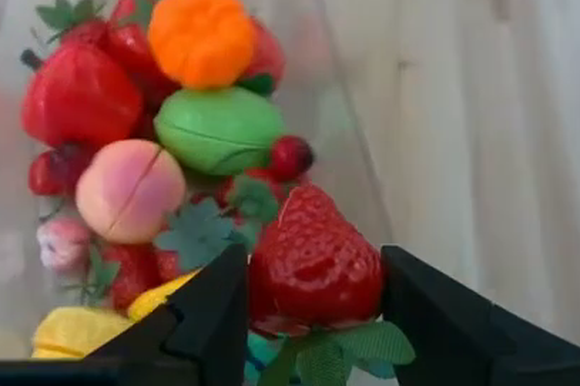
**Across, is the red toy strawberry at (84, 100) bigger than 6.7 cm? Yes or no?**
no

**What's the distance from my viewpoint to the red toy strawberry at (84, 100)? Answer in a sentence.**
Seen from the camera, the red toy strawberry at (84, 100) lies at a depth of 22.8 cm.

